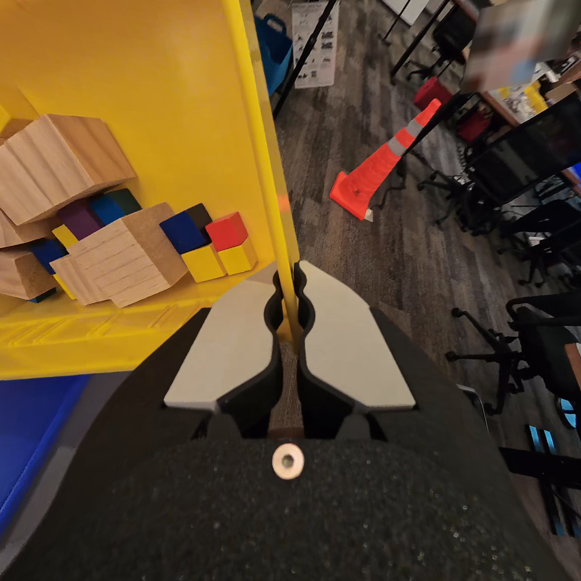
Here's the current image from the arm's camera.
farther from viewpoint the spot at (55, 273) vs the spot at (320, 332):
the spot at (55, 273)
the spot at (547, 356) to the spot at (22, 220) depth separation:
109.2 centimetres
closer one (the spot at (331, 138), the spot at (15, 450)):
the spot at (15, 450)
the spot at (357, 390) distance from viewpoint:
6.7 centimetres
